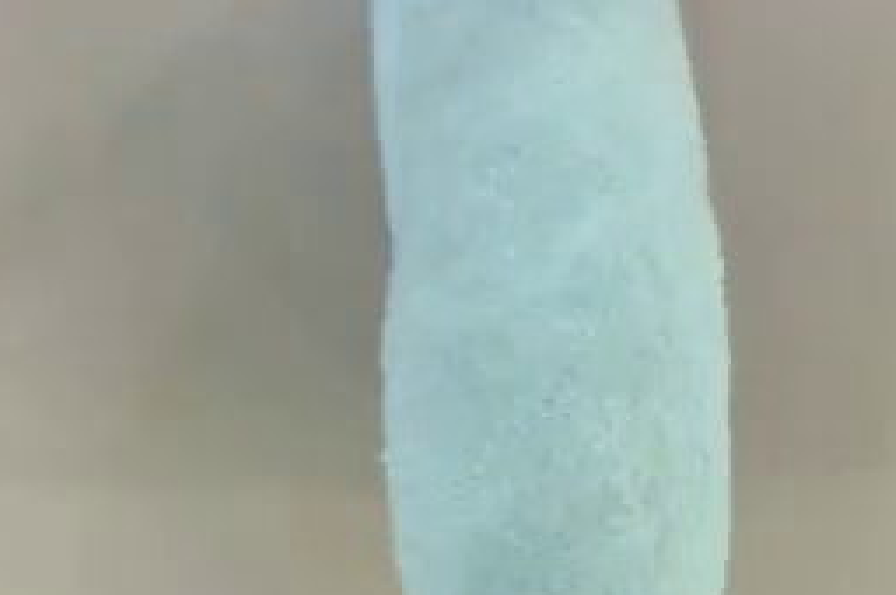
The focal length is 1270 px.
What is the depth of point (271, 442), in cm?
36.6
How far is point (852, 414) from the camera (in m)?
0.352
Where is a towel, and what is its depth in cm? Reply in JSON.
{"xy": [551, 369], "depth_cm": 21.5}
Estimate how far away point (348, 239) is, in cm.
35.0
